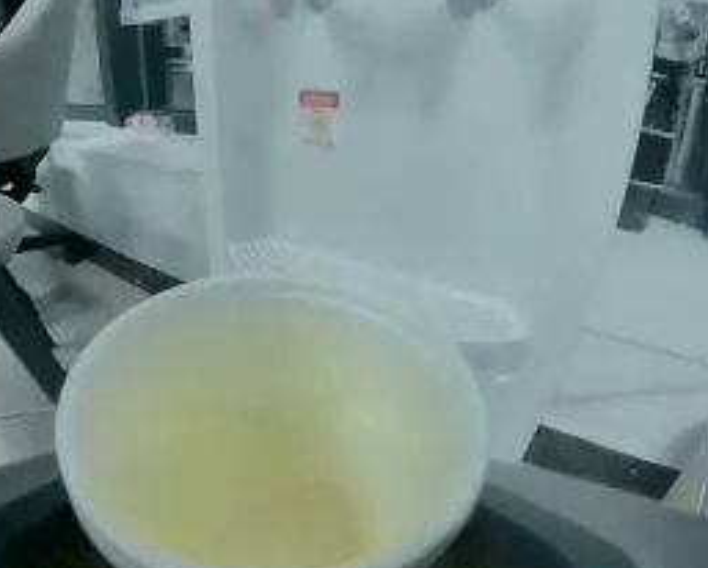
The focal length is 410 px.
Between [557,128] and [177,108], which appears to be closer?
[557,128]

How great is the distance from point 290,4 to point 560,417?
0.677 m

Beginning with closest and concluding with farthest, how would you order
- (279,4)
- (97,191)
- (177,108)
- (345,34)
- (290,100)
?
(279,4)
(345,34)
(290,100)
(97,191)
(177,108)

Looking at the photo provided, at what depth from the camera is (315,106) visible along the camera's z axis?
281 mm

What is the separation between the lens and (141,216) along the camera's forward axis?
928 millimetres

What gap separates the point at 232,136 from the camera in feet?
0.985

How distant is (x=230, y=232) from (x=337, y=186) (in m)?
0.104

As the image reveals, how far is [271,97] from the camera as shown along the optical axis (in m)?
0.291

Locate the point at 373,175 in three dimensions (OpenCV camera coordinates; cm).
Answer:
(1.5, -7.5, 28.5)

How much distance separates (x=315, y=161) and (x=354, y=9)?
0.110 metres

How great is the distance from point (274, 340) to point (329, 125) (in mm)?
228

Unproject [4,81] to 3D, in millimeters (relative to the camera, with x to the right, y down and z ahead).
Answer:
(-346, -202, 297)

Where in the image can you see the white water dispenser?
[436,23]

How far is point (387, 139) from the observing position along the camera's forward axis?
0.884ft

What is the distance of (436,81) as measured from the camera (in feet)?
0.783

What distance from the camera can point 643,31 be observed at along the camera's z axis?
160mm

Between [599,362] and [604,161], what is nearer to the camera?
[604,161]

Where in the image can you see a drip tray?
(422,304)

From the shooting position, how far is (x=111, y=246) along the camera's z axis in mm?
1055

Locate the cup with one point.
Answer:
(271, 448)
